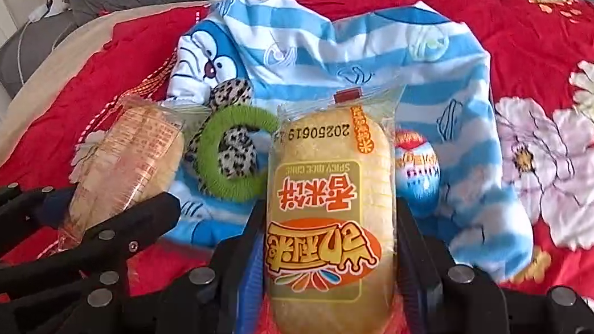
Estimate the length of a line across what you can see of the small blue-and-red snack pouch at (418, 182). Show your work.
Real span ≈ 5.9 cm
Edge pixels: (418, 133), (418, 216)
Span in the image = 216 - 133 = 83 px
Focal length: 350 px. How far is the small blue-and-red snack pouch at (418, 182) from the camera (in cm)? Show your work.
Depth = focal length · real span / span in the image = 350 · 5.9 / 83 = 24.9 cm
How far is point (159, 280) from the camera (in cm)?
23.9
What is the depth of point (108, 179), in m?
0.133
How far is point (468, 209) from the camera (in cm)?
20.6
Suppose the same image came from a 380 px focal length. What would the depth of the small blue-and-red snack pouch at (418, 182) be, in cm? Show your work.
Depth = focal length · real span / span in the image = 380 · 5.9 / 83 = 27.0 cm
